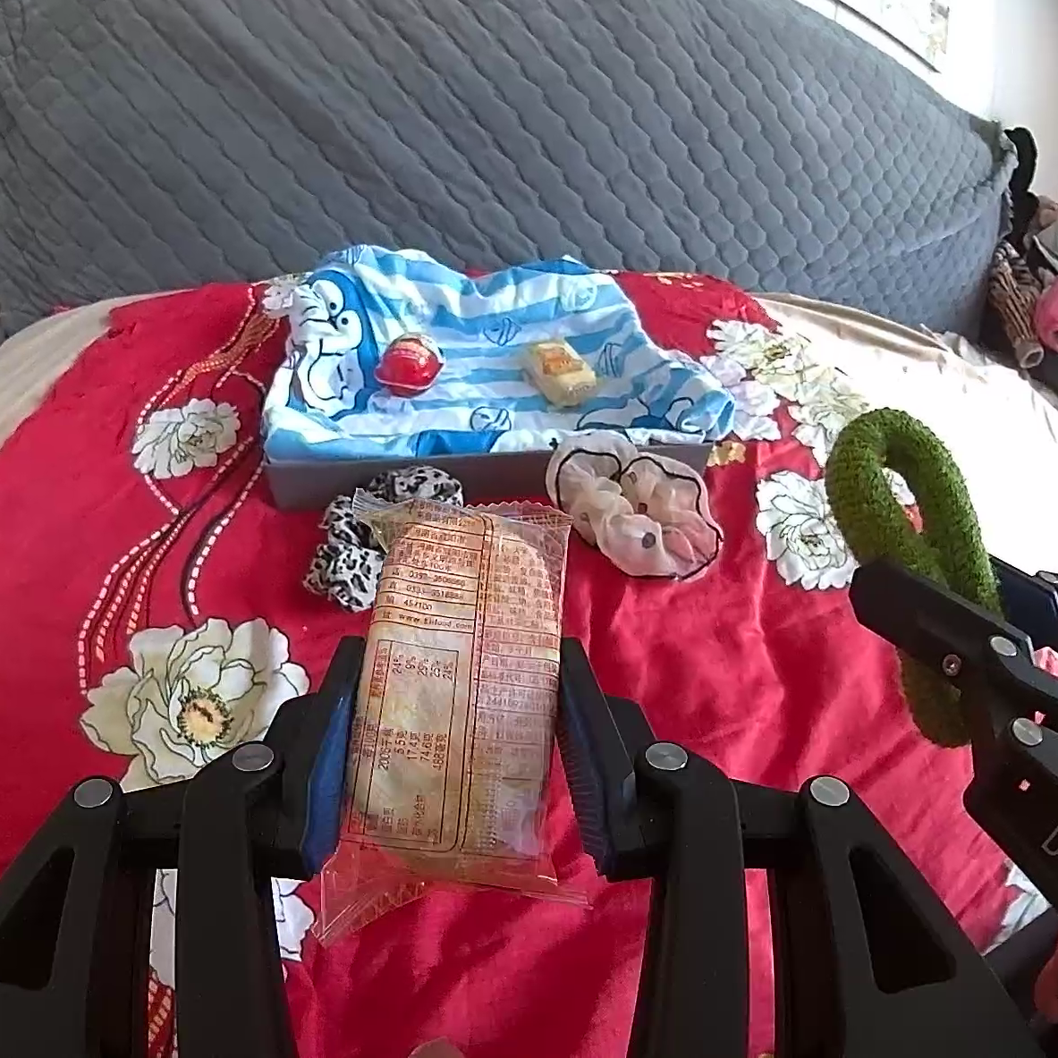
Estimate the camera's range to the red egg-shaped toy at (410, 361). Give it in centimetres.
40.9
Estimate the camera's range to the cream scrunchie at (631, 513). Give it in centimetres.
29.3
Estimate the camera's range to the grey quilted headboard at (474, 118). Give it in centimetres.
59.0
Estimate the camera's range to the leopard scrunchie at (345, 540). Give it in centimetres.
30.2
Estimate the camera's range to the grey tray at (313, 481). Give it in centimetres.
33.4
Estimate the camera's range to the small yellow packet at (564, 372). Give it in centimetres.
42.2
